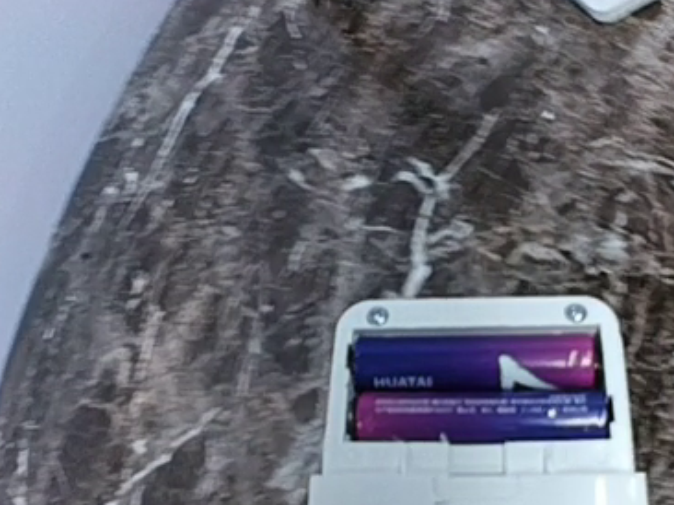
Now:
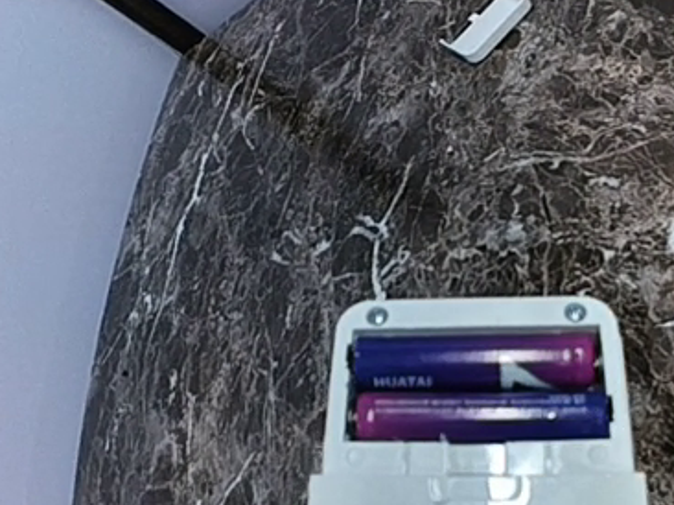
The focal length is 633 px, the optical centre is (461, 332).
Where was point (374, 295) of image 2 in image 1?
[413, 266]
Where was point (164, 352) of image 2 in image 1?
[136, 247]
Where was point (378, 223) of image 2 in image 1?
[435, 177]
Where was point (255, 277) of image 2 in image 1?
[265, 192]
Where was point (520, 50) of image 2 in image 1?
[661, 27]
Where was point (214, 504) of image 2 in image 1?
[158, 451]
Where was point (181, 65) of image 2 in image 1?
out of view
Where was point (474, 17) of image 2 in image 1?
out of view
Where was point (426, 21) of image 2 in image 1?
out of view
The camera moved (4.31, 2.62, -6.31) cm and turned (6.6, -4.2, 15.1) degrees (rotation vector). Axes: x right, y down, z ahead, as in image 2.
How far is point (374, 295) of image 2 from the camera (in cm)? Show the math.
Same point in image 1: (413, 266)
Lens distortion: small
Without the rotation = (413, 266) rotated by (-6.6, 4.2, -15.1) degrees = (453, 347)
Parallax in x = 453 - 374 = 79 px
Pixels from centre = 453 - 461 = -8 px
Depth = (focal length × move right - pixels from centre × move ahead) / parallax = (633 × 4.31 - (-8) × (-6.31)) / 79 = (2728.23 - 50.48) / 79 = 2677.75 / 79 = 33.9 cm
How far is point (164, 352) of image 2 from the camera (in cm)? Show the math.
Same point in image 1: (136, 247)
Lens distortion: too large to triangulate
Depth ≈ 45.6 cm
